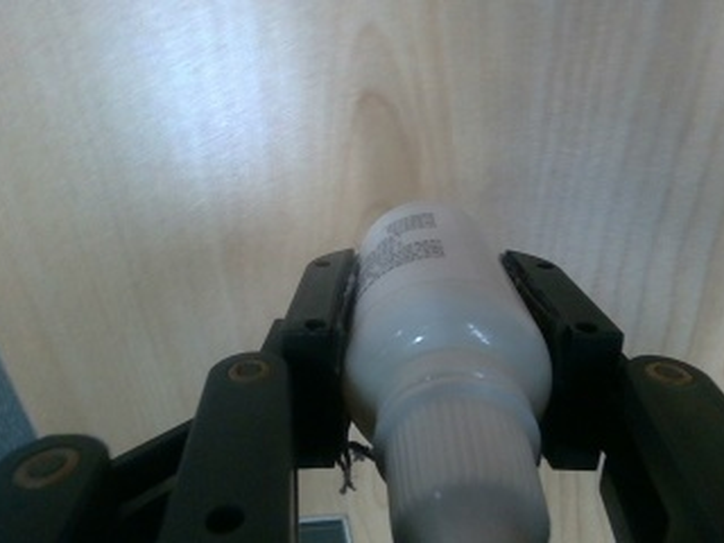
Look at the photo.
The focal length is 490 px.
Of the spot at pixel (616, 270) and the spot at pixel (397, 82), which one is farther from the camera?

I'd go with the spot at pixel (616, 270).

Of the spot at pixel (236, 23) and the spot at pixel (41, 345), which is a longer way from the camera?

The spot at pixel (41, 345) is more distant.

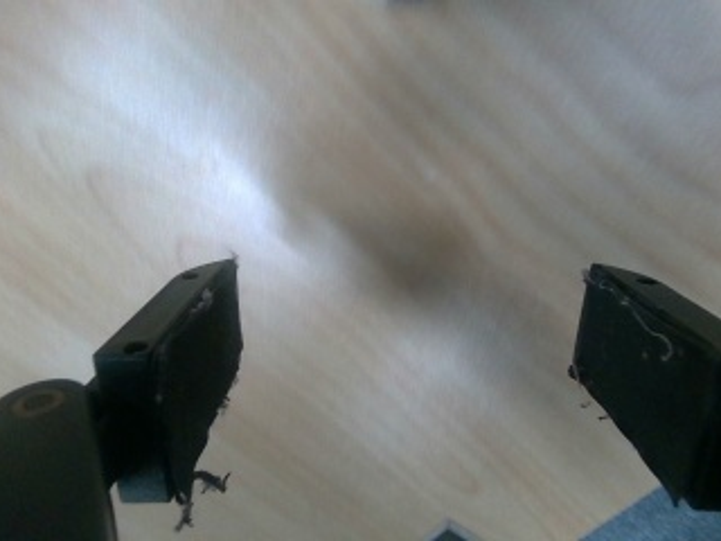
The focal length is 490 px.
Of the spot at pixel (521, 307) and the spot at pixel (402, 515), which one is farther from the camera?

I'd go with the spot at pixel (402, 515).

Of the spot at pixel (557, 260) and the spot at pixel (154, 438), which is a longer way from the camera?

The spot at pixel (557, 260) is more distant.

